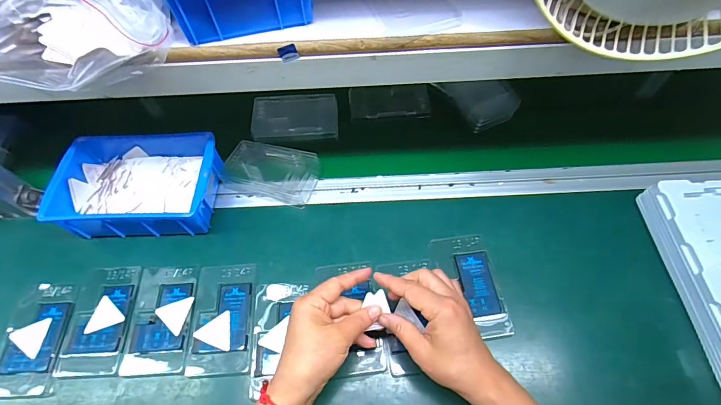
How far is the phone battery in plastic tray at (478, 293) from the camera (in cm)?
45.5
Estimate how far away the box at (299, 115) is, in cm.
58.7
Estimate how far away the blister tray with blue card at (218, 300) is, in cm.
44.4
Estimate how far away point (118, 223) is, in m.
0.485
